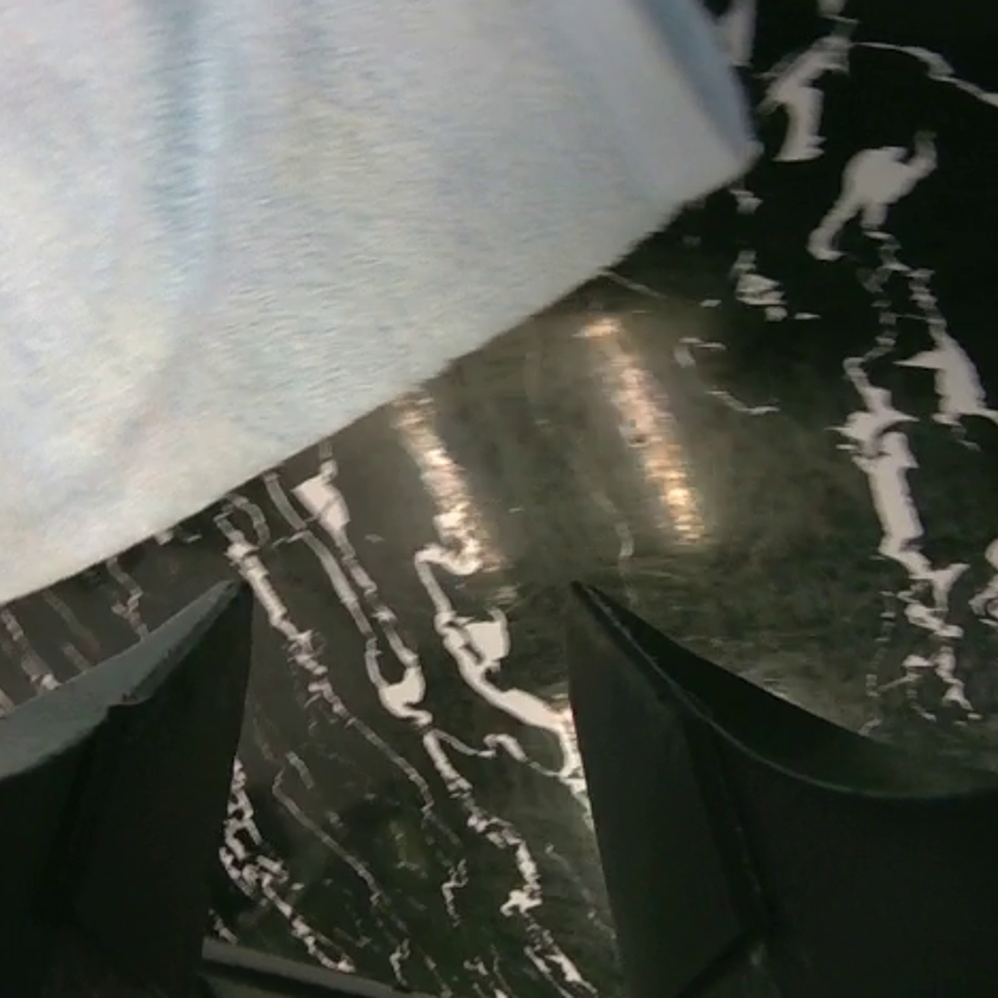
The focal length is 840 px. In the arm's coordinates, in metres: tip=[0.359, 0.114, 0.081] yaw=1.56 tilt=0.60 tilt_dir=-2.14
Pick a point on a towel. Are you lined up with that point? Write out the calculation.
Towel: pixel (81, 243)
Spot straight below the gripper: (548, 445)
Gap right in the image ≈ -0.136 m
Gap up in the image ≈ 0.034 m
Image right, in the arm's axes = (cos(yaw), sin(yaw)) = (cos(1.56), sin(1.56)) = (0.011, 1.000)
Image up, in the arm's axes = (-sin(yaw), cos(yaw)) = (-1.000, 0.011)
Move = gap right × image right + gap up × image up = -0.136 × (0.011, 1.000) + 0.034 × (-1.000, 0.011) = (-0.035, -0.136) m
Goal = tip + move = (0.359, 0.114) + (-0.035, -0.136) = (0.324, -0.022) m
Distance to move = √((-0.035)² + (-0.136)²) = 0.140 m
Lined up (within 0.02 m)? 0.140 ≥ 0.02, so no
